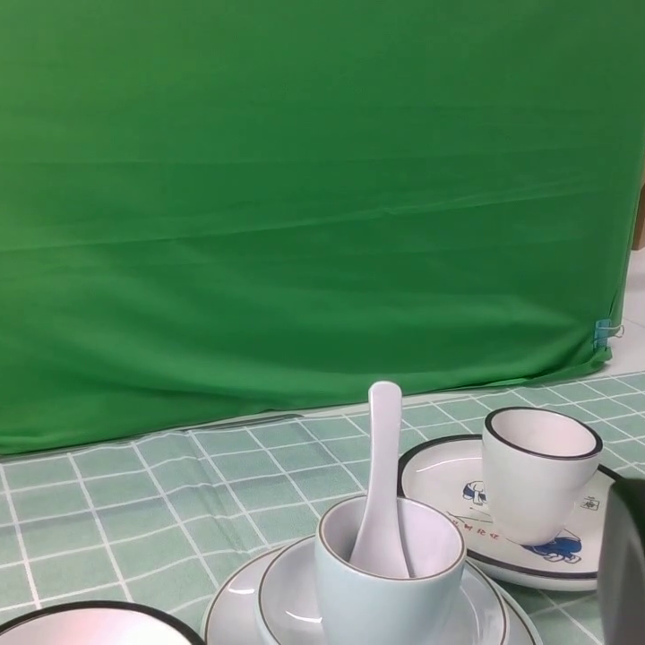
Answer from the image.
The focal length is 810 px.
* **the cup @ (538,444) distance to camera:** 56 cm.
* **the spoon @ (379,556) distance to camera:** 42 cm.
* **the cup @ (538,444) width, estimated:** 7 cm.
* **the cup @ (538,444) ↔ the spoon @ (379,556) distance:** 19 cm.
